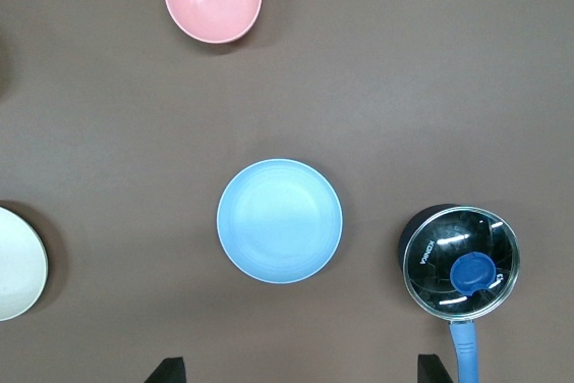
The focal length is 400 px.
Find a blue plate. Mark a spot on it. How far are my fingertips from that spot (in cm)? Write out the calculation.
Where the fingertips would meet: at (302, 363), depth ≈ 16.4 cm
Blue plate: at (280, 221), depth ≈ 65.0 cm
Forward = object depth - fingertip depth = 65.0 - 16.4 = 48.6 cm
Right of the fingertips ≈ -6.8 cm
Down from the fingertips ≈ -5.7 cm
Total distance = sqrt(forward^2 + right^2 + down^2) = sqrt(48.6^2 + (-6.8)^2 + (-5.7)^2) = 49.4 cm
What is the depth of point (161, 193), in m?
0.647
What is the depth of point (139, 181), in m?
0.644
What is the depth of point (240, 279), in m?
0.670
